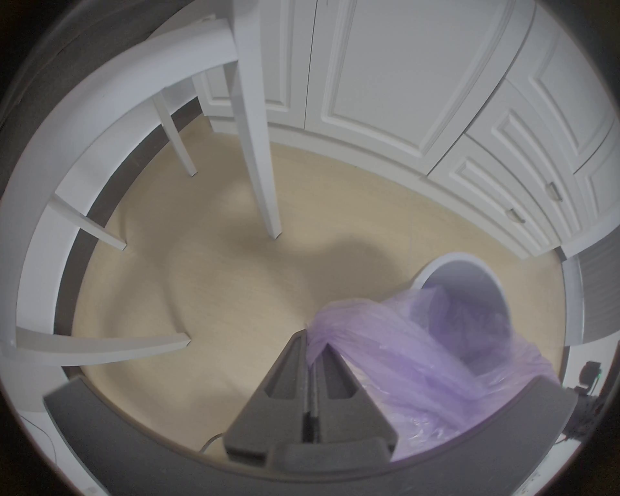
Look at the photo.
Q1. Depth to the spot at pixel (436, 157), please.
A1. The camera is 36.1 cm from the spot at pixel (436, 157).

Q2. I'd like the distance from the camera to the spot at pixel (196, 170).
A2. About 46.4 cm from the camera.

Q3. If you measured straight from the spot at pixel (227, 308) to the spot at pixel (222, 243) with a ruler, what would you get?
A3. Just about 15.8 cm.

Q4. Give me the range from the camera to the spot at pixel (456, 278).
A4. Approximately 17.9 cm.

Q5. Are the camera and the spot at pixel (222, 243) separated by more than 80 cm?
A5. no

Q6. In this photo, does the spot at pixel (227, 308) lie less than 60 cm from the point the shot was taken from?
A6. yes

